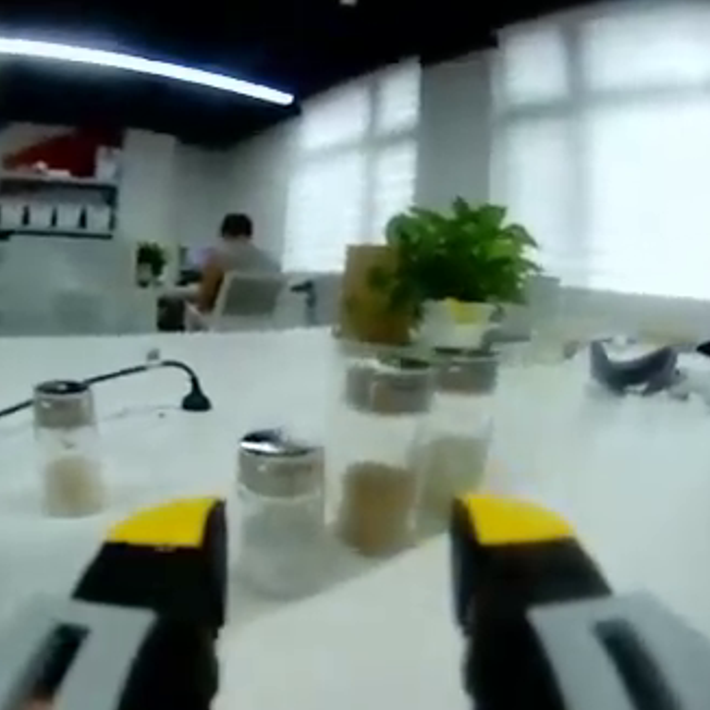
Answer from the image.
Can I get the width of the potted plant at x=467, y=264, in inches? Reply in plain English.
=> Measured across, the potted plant at x=467, y=264 comes to 13.0 in.
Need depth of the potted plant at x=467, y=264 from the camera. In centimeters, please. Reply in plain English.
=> The camera is separated from the potted plant at x=467, y=264 by 97.4 cm.
